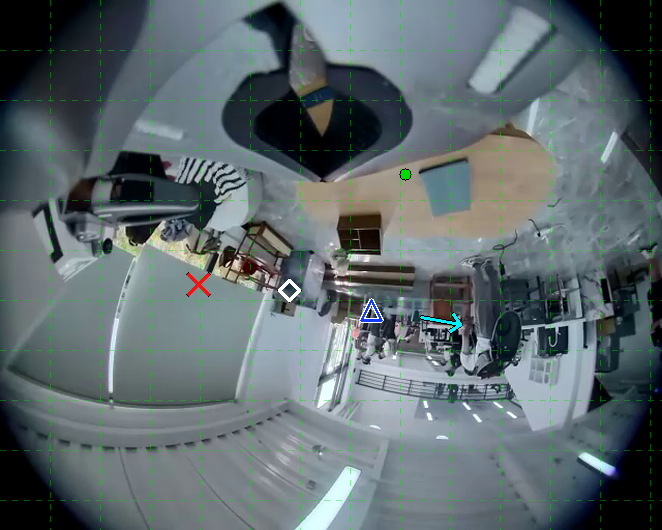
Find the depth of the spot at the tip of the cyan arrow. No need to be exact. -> 5 feet
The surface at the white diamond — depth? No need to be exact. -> 7 feet
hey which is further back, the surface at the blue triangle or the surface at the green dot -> the surface at the blue triangle
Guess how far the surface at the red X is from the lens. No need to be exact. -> 5 feet
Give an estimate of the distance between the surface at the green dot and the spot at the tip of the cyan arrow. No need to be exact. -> 8 feet
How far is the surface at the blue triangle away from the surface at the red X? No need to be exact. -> 12 feet
